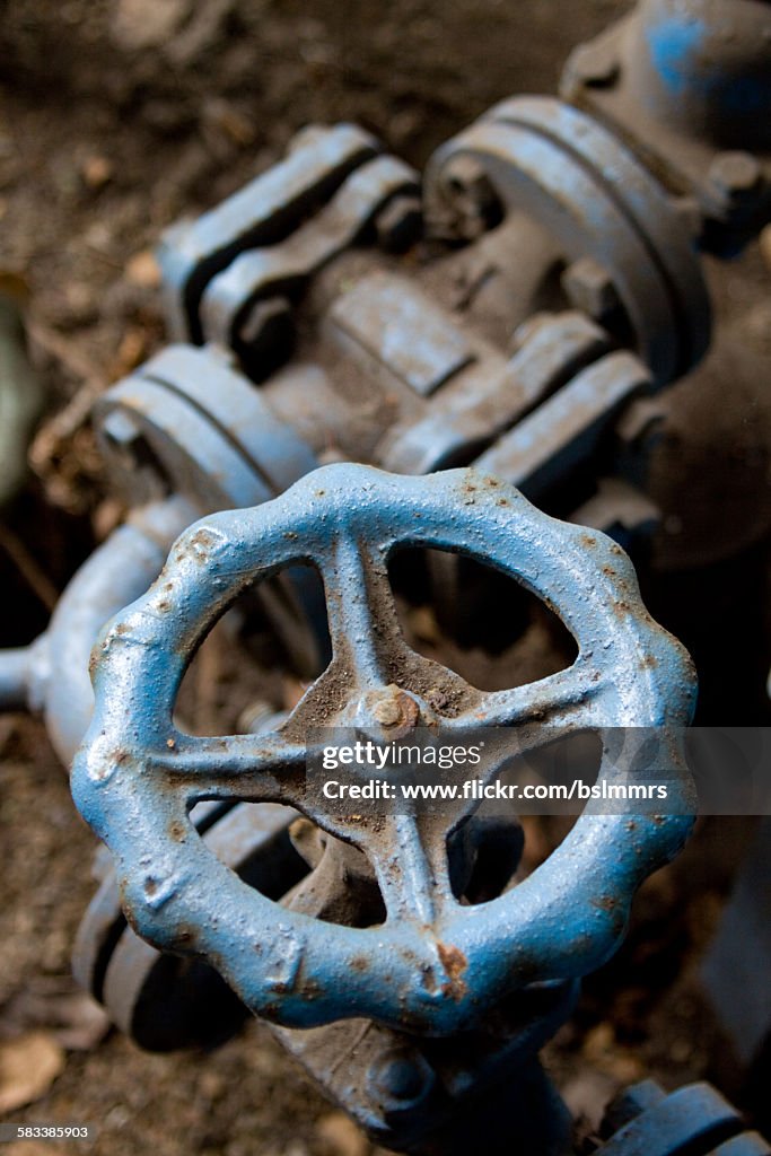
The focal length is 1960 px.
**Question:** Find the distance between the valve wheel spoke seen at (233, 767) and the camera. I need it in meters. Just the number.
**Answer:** 0.600

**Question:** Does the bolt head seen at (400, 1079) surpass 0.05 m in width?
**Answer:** no

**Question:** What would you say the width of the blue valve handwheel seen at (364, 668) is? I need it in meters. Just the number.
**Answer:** 0.189

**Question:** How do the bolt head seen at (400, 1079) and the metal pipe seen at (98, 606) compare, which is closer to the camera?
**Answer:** bolt head

